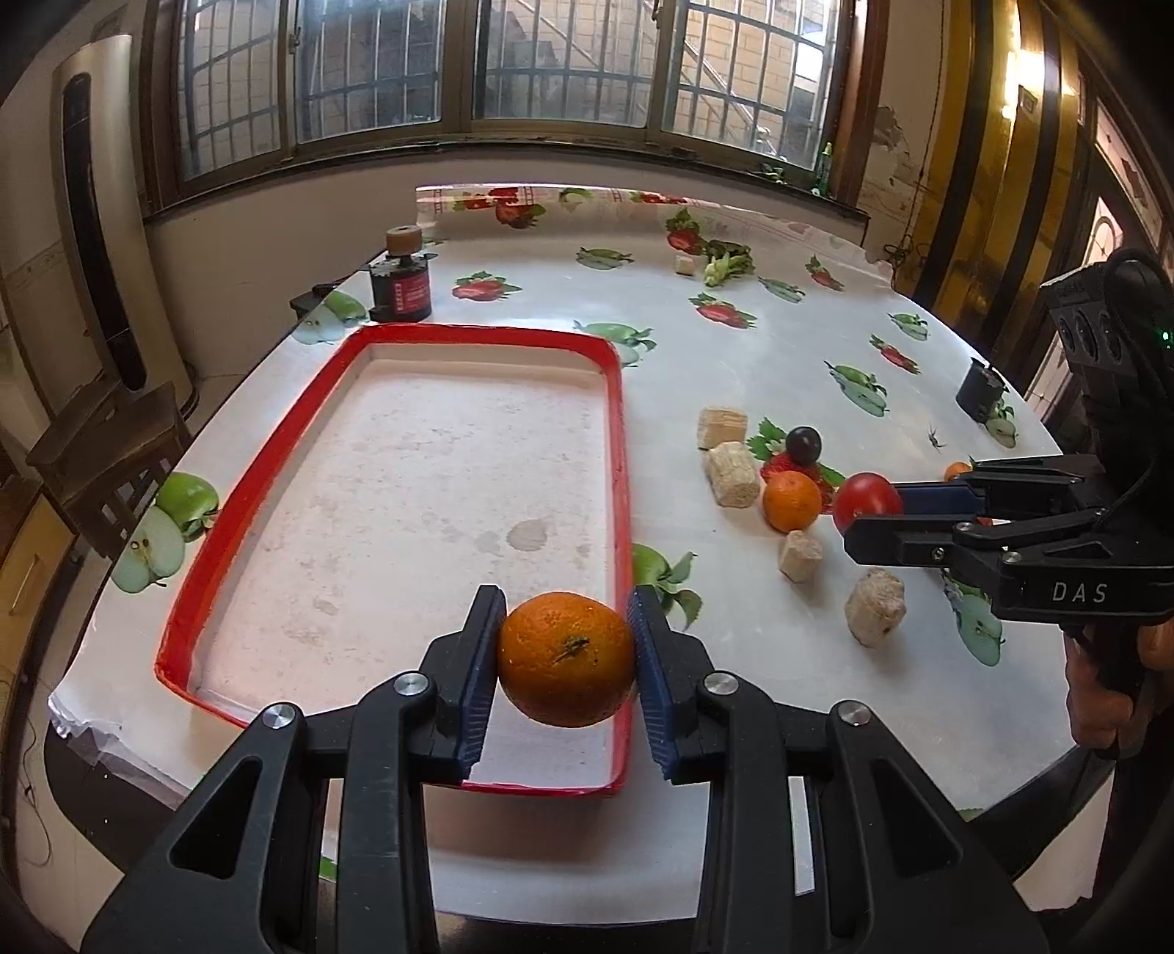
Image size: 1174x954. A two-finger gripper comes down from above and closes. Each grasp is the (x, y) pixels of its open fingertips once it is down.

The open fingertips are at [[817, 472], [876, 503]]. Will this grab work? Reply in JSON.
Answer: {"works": false, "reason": "misses"}

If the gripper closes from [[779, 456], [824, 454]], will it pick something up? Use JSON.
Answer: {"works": true}

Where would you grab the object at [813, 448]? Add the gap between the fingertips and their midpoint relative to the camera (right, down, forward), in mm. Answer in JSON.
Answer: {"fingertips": [[769, 436], [831, 465]], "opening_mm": 51, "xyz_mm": [168, -22, 291]}

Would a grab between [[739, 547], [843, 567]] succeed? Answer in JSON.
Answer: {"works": true}

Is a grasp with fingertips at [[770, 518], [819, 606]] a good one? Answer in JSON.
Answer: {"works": false, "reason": "blocked"}

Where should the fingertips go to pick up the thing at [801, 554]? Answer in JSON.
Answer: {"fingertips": [[751, 571], [831, 550]]}

